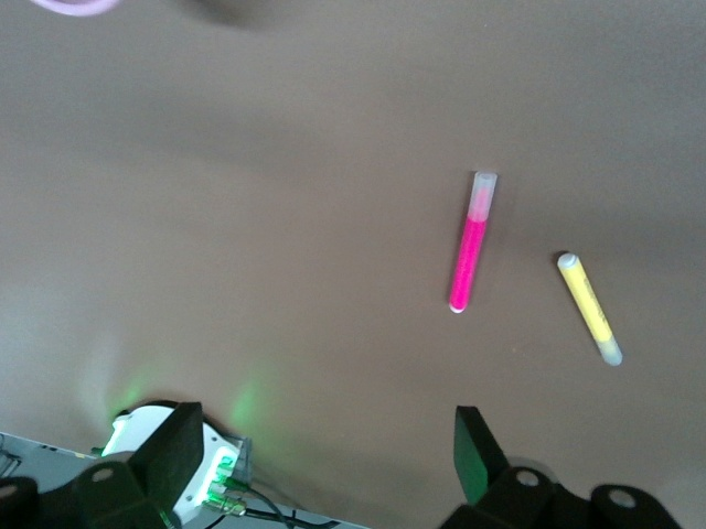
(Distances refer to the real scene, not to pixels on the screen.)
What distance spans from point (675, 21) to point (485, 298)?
0.23 m

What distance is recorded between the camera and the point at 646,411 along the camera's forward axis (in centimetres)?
43.6

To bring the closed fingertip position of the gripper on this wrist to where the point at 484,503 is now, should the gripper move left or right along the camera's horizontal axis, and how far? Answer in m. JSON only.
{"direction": "right", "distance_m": 0.039}

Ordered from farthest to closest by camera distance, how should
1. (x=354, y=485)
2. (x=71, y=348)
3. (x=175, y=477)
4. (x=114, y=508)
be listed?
(x=354, y=485) → (x=71, y=348) → (x=175, y=477) → (x=114, y=508)

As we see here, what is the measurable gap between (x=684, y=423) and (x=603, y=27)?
404 mm

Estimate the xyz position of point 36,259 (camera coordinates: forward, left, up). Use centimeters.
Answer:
(46.0, 34.7, 1.1)

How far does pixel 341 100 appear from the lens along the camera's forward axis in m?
0.30

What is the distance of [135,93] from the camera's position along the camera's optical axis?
32.5 cm

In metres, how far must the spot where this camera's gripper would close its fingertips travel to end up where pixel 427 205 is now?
0.22

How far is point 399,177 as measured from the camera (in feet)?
1.08

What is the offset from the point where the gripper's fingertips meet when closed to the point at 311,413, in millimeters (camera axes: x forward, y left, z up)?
(379, 46, -122)

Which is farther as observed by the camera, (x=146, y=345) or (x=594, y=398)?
(x=146, y=345)

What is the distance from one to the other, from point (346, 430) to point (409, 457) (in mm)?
93

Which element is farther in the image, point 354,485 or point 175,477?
point 354,485

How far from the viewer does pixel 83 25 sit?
11.87 inches

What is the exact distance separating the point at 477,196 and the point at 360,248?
0.361ft

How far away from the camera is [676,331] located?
37.0cm

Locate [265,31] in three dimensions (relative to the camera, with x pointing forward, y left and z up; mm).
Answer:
(283, 61, 159)

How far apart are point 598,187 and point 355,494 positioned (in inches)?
22.07

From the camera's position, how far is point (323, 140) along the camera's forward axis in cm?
32.3

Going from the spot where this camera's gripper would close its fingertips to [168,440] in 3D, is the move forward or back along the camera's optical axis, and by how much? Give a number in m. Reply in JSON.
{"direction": "back", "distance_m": 0.041}

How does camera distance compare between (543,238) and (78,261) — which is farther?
(78,261)

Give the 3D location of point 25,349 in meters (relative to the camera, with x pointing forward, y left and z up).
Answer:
(0.573, 0.447, -0.109)

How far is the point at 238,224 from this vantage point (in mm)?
383

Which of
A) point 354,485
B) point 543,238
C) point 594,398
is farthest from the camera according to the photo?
point 354,485

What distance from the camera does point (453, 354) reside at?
435 mm

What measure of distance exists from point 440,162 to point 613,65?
4.74 inches
